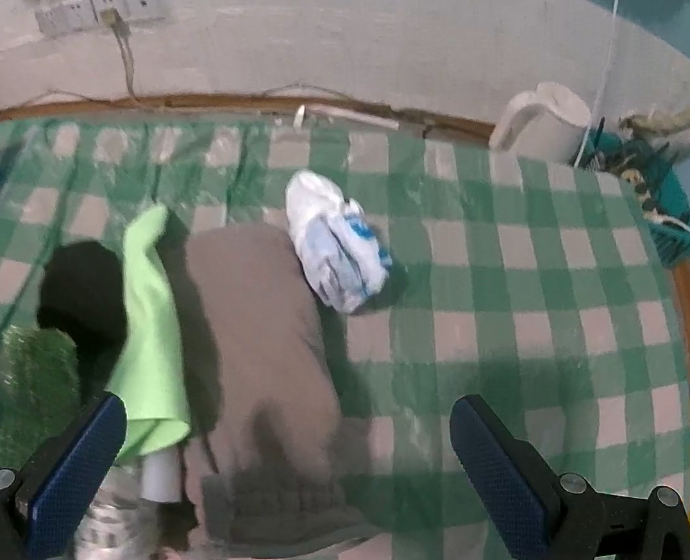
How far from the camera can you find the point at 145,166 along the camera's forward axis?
269 mm

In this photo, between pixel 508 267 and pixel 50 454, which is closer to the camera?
pixel 50 454

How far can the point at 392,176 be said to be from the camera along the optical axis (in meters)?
0.288

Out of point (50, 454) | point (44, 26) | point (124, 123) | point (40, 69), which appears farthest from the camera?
point (40, 69)

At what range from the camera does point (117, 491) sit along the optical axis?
13.9 centimetres

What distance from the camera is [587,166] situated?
0.743m

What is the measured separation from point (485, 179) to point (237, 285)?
0.683ft

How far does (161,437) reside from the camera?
5.98 inches

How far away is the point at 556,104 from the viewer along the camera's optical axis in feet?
1.929

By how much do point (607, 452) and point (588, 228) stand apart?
180mm

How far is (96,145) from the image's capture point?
267mm

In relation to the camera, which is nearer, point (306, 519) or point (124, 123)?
point (306, 519)

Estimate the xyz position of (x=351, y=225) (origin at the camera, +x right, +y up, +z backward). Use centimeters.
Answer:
(0.4, 3.1, -22.5)

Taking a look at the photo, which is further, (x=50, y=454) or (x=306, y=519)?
(x=306, y=519)

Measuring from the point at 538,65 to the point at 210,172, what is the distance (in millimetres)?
751

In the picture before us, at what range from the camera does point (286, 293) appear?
218 mm

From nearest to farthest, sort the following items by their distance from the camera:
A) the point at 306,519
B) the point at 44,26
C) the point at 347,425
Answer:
the point at 306,519 → the point at 347,425 → the point at 44,26

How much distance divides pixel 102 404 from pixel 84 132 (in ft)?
0.960

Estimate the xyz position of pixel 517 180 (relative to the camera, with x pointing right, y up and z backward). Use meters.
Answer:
(0.145, 0.081, -0.300)

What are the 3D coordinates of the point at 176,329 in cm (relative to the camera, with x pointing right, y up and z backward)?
(-8.0, -2.4, -17.7)

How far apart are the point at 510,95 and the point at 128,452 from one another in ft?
2.998

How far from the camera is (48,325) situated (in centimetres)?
18.0
